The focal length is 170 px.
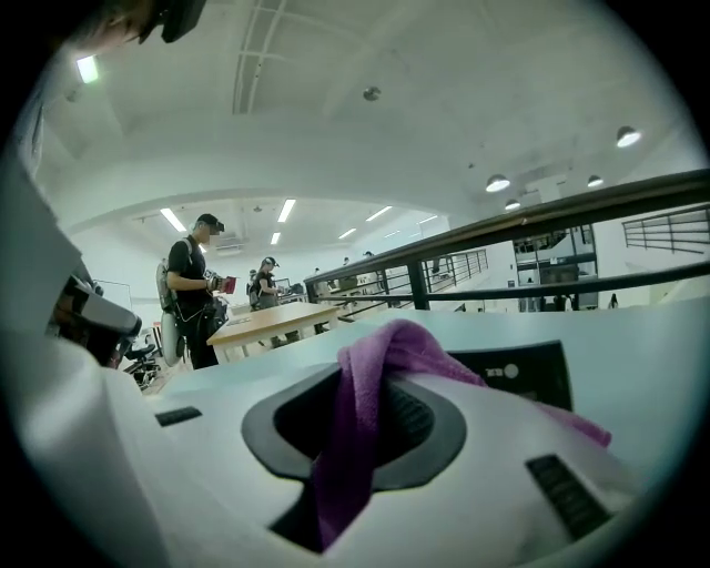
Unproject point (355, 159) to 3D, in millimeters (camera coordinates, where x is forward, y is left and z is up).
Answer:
(2207, 26, 1844)

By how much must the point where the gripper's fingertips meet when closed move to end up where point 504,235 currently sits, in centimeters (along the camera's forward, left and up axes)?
(27.5, -43.1, 18.3)

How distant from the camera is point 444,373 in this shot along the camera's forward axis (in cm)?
9.1

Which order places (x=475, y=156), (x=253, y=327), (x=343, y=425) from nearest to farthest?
(x=343, y=425)
(x=253, y=327)
(x=475, y=156)

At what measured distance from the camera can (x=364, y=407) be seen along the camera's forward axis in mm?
78

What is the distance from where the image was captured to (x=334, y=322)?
107.8cm

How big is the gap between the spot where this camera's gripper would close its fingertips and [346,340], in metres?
0.370

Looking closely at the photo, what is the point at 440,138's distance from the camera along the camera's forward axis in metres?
2.245

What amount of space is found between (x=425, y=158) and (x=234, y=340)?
391.5cm

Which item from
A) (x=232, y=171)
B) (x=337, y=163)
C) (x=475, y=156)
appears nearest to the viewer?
(x=232, y=171)

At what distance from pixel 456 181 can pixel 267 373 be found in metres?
4.664

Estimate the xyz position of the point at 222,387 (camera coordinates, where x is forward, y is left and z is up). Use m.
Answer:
(0.257, 0.282, -0.224)

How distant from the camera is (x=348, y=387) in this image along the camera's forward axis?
0.087 metres

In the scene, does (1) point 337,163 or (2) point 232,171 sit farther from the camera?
(1) point 337,163

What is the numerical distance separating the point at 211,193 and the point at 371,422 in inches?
87.60

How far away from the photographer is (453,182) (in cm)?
331.8

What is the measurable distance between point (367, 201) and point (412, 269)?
2176 millimetres

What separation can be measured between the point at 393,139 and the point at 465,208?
111.78 inches

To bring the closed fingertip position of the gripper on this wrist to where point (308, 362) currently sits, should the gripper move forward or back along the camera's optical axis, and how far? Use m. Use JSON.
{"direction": "forward", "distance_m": 0.248}

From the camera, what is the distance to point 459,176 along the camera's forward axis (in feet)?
10.301

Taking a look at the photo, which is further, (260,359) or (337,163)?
(337,163)

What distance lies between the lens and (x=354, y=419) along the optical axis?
0.078 meters

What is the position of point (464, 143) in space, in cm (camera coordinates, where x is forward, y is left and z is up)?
(226.6, -199.2, 255.7)

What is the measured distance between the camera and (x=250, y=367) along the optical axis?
349 mm

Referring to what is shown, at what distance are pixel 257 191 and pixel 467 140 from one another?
140.38 inches

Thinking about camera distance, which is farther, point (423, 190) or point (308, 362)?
point (423, 190)

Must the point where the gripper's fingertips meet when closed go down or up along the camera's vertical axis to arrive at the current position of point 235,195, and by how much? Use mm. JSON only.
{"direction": "up", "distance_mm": 1014}
